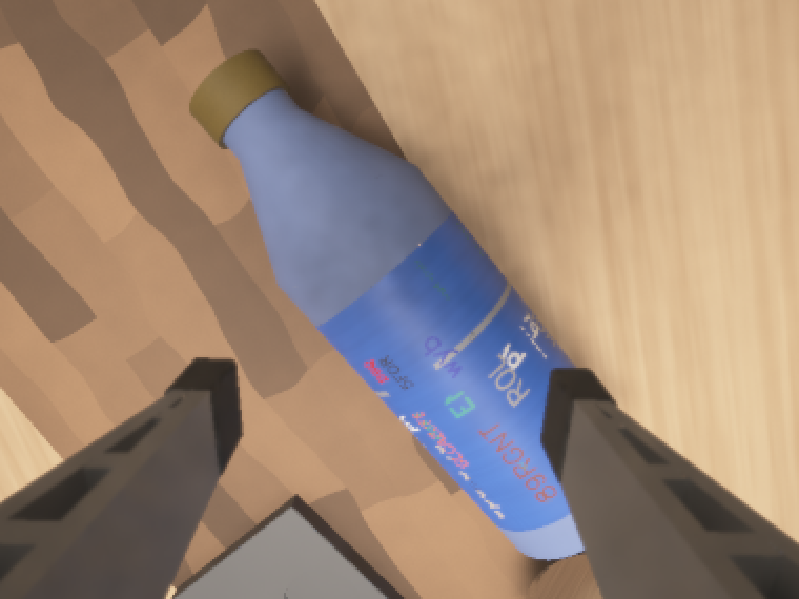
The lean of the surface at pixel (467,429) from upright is 74 degrees.
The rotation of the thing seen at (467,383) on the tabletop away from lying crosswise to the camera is 50 degrees.
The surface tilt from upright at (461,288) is 53 degrees.
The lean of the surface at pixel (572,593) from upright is 0 degrees.
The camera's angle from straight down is 13 degrees.
